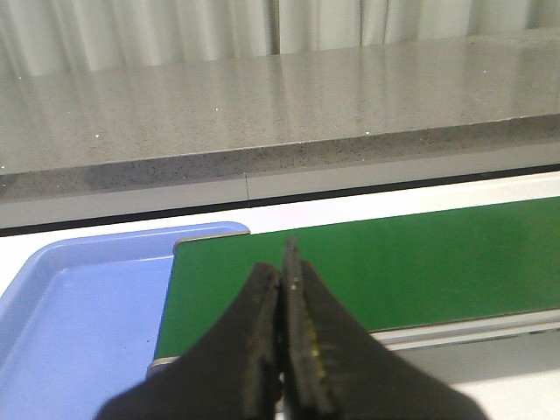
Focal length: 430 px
Determine whether the blue tray at (79, 306) or pixel (430, 119) is closer to the camera.
The blue tray at (79, 306).
Is distance camera to pixel (25, 360) smaller than 0.2 metres?
No.
quick check: pixel (87, 188) or pixel (378, 327) closer to cam?
Pixel (378, 327).
Pixel (417, 318) closer than pixel (217, 352)?
No.
What's the camera's distance to pixel (456, 297)?
~0.342 metres.
